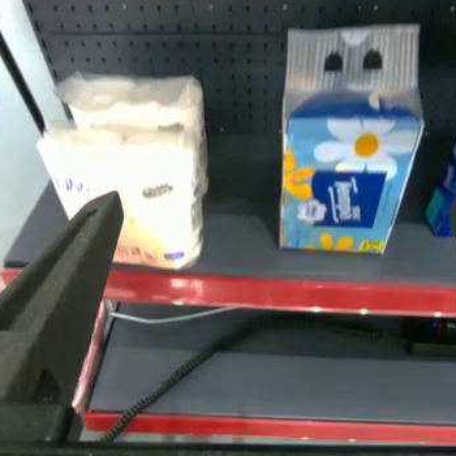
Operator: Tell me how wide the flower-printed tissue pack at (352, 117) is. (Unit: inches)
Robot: 5.2 inches
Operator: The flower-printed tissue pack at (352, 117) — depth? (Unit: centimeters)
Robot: 41.2 centimeters
